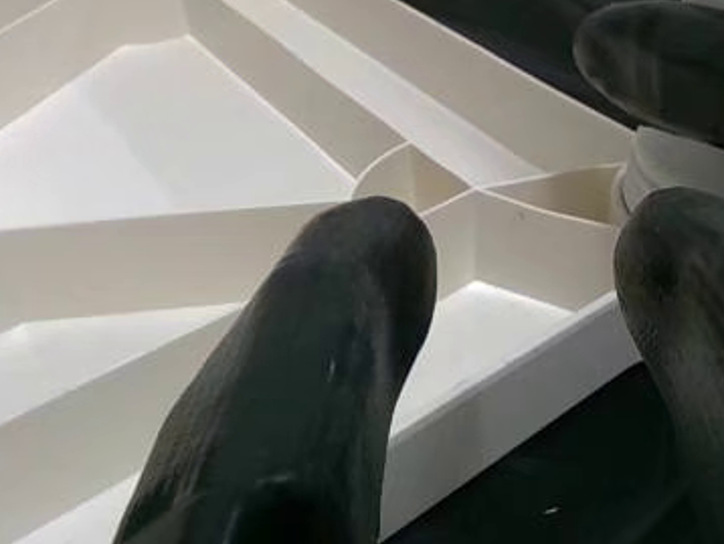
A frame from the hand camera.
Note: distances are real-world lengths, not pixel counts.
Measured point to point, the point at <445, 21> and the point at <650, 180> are 15.6 cm apart.
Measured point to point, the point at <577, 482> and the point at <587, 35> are 10.1 cm apart.
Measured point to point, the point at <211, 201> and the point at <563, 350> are 12.3 cm apart.
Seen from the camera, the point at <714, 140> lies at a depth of 15.9 cm.
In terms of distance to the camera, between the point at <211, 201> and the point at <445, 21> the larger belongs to the point at <445, 21>.
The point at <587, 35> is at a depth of 18.5 cm.
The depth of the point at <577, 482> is 18.0 cm.
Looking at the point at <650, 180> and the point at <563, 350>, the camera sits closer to the point at <563, 350>.
